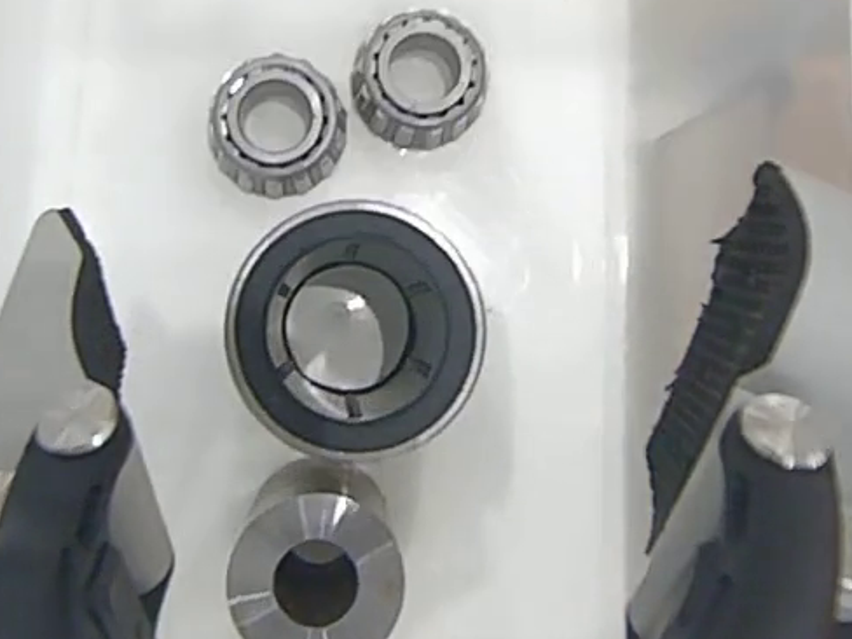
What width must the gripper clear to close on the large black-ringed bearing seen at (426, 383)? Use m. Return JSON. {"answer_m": 0.052}
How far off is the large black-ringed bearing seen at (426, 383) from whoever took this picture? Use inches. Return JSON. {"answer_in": 6.6}
